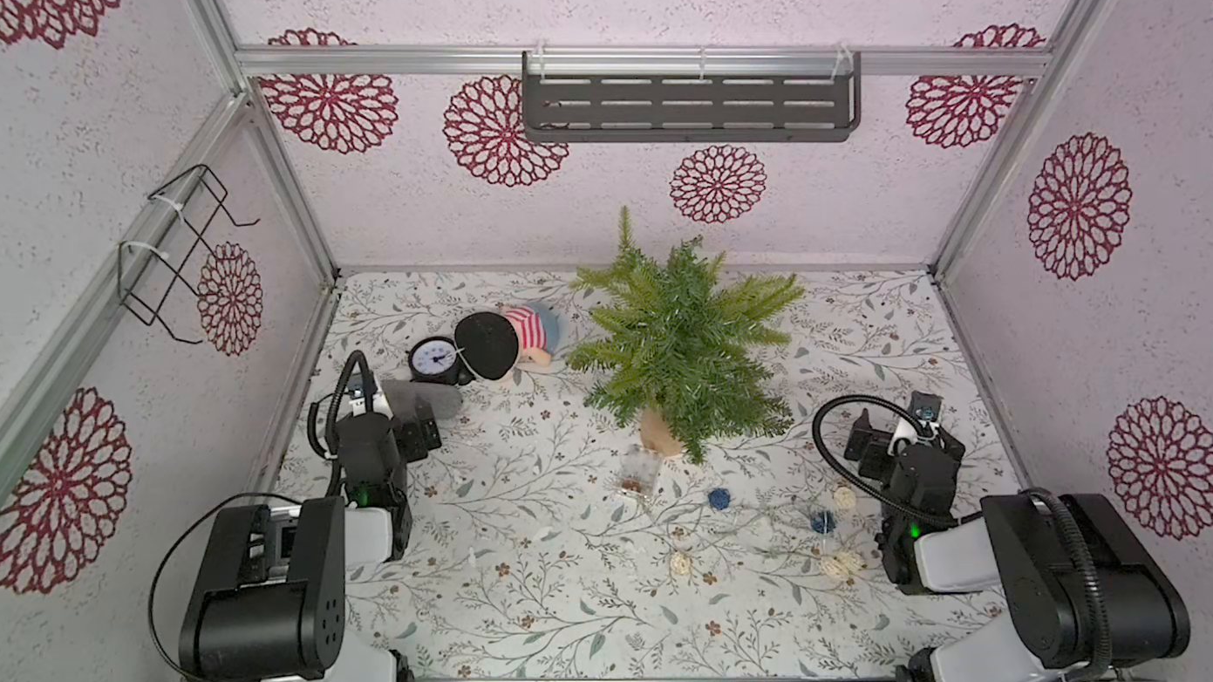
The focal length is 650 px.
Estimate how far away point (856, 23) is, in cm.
92.4
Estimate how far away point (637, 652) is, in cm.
81.2
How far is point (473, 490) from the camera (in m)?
0.955
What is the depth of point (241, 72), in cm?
94.1
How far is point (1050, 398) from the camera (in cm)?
99.4
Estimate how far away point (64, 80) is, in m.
0.669
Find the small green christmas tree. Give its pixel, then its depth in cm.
(684, 344), 75.8 cm
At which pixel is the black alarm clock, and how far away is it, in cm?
(431, 358), 107.7 cm
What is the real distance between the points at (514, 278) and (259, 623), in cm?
84.0
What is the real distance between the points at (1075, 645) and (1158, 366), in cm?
52.7
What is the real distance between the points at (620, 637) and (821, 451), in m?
0.347
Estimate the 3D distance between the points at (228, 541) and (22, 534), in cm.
31.2
